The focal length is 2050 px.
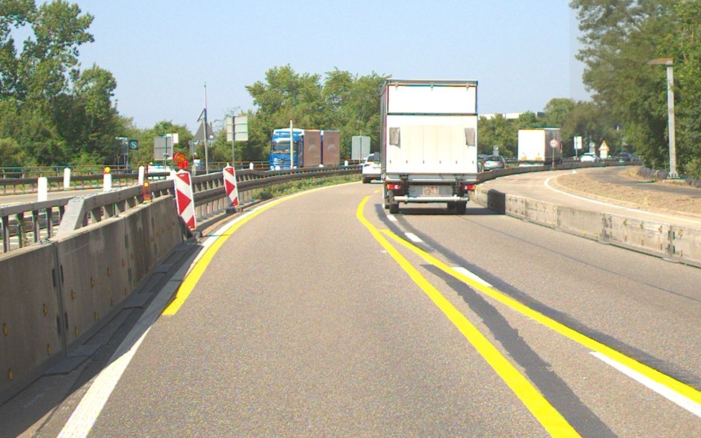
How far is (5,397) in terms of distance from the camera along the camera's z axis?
478 inches

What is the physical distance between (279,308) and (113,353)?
494cm

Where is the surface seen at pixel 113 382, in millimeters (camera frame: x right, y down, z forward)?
(-1584, 1086, 13767)

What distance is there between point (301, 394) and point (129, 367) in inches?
82.1

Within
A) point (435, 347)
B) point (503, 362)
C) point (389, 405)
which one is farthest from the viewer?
point (435, 347)

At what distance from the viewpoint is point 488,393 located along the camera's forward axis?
13.2 meters

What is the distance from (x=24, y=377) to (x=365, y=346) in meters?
4.30

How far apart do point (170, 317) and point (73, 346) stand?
4.72 metres

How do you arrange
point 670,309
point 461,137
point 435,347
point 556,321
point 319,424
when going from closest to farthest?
point 319,424, point 435,347, point 556,321, point 670,309, point 461,137

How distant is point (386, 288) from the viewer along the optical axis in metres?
23.7

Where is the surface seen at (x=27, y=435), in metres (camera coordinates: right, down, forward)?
(-1.80, 1.20, 11.47)

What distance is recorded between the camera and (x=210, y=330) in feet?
58.9

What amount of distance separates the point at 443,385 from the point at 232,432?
265 cm

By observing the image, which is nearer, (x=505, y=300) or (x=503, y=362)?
(x=503, y=362)

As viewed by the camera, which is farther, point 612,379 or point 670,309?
point 670,309

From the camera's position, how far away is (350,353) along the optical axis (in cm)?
1595

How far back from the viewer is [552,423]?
11.8m

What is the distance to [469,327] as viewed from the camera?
60.5ft

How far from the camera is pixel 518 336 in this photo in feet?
57.3

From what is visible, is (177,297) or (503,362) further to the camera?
(177,297)

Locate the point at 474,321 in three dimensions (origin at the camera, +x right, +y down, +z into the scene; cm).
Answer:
(116, 96, 1933)

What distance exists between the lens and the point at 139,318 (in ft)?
63.8

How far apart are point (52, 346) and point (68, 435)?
2606 mm
